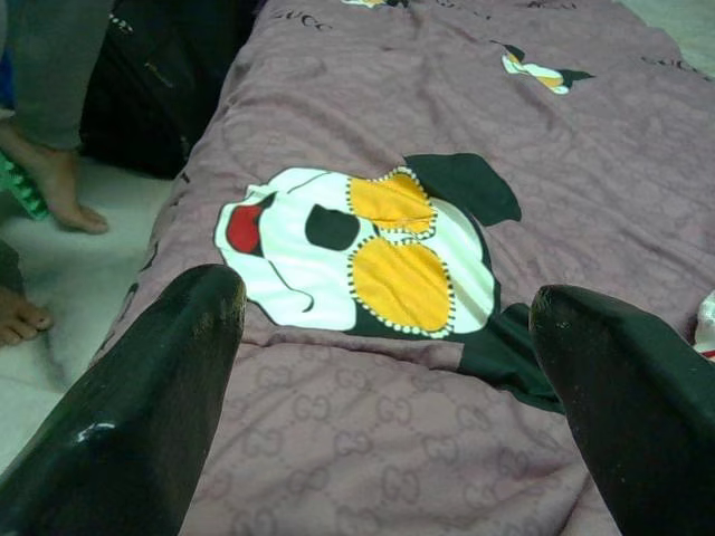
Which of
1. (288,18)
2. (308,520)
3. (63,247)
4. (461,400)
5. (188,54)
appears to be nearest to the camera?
(308,520)

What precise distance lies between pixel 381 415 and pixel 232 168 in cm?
24.7

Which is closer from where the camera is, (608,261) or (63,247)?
(608,261)

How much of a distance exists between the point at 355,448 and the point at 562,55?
65.4 cm

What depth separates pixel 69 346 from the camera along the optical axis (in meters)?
0.733

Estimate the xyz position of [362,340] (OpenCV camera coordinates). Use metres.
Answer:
(0.001, 0.039, 0.242)

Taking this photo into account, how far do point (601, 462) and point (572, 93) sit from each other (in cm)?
57.1

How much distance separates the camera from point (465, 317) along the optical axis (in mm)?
277

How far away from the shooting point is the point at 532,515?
168 mm

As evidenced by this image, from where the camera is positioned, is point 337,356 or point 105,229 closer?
point 337,356

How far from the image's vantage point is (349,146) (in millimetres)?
396

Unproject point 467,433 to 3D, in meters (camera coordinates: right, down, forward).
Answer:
(0.048, 0.074, 0.201)

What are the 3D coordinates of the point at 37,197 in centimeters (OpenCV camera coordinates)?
(-61.4, -13.4, 86.7)

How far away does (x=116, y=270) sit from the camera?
0.836 m

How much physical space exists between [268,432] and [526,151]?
35.6cm

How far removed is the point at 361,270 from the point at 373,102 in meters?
0.244

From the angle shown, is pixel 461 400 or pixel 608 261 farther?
pixel 608 261

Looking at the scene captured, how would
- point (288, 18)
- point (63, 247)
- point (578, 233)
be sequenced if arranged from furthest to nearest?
point (63, 247) → point (288, 18) → point (578, 233)

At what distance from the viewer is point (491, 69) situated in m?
0.557

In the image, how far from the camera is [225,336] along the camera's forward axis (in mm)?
89

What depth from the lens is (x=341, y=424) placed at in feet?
0.645

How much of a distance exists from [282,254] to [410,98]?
0.885ft

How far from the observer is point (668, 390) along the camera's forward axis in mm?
61
